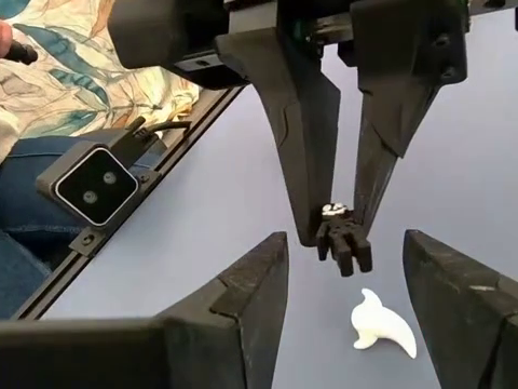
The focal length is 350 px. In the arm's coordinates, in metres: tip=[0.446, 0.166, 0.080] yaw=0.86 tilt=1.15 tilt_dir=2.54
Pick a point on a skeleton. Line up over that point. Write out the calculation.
Skeleton: pixel (344, 251)
Spot straight below the gripper: (346, 254)
Error right in the image ≈ 0.001 m
Error up in the image ≈ -0.001 m
Image right, in the arm's axes = (cos(yaw), sin(yaw)) = (cos(0.86), sin(0.86)) = (0.652, 0.758)
Image up, in the arm's axes = (-sin(yaw), cos(yaw)) = (-0.758, 0.652)
Move = error right * image right + error up * image up = 0.001 * (0.652, 0.758) + (-0.001) * (-0.758, 0.652) = (0.001, 0.000) m
Target = tip + move = (0.446, 0.166) + (0.001, 0.000) = (0.447, 0.166) m
Distance to move = sqrt(0.001^2 + 0.000^2) = 0.001 m
Already lined up (within 0.02 m)? 0.001 < 0.02, so yes
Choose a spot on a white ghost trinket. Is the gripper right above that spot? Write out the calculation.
White ghost trinket: pixel (383, 325)
Spot straight below the gripper: (346, 254)
Error right in the image ≈ 0.006 m
Error up in the image ≈ 0.007 m (measured parallel to the ground, though from here the point appears below the landing spot)
Image right, in the arm's axes = (cos(yaw), sin(yaw)) = (cos(0.86), sin(0.86)) = (0.652, 0.758)
Image up, in the arm's axes = (-sin(yaw), cos(yaw)) = (-0.758, 0.652)
Move = error right * image right + error up * image up = 0.006 * (0.652, 0.758) + 0.007 * (-0.758, 0.652) = (-0.001, 0.009) m
Target = tip + move = (0.446, 0.166) + (-0.001, 0.009) = (0.445, 0.175) m
Distance to move = sqrt((-0.001)^2 + 0.009^2) = 0.009 m
Lined up (within 0.02 m)? 0.009 < 0.02, so yes
